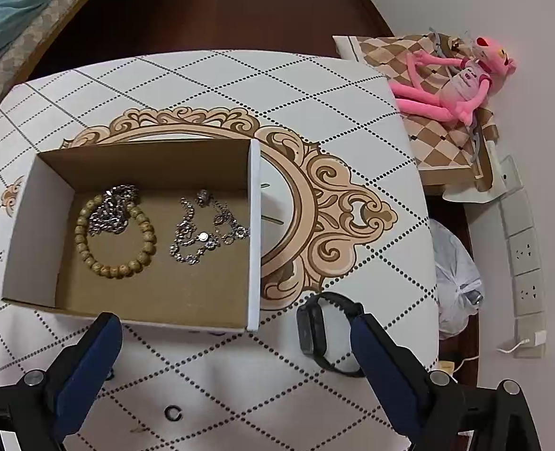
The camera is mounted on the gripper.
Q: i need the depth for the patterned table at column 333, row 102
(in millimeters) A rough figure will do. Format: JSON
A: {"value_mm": 300}
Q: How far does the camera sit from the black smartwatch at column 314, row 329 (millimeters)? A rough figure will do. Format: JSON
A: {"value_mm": 187}
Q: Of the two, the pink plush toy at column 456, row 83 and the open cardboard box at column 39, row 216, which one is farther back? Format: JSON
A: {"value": "pink plush toy"}
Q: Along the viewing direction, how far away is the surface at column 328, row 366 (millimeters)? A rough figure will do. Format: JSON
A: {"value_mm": 192}
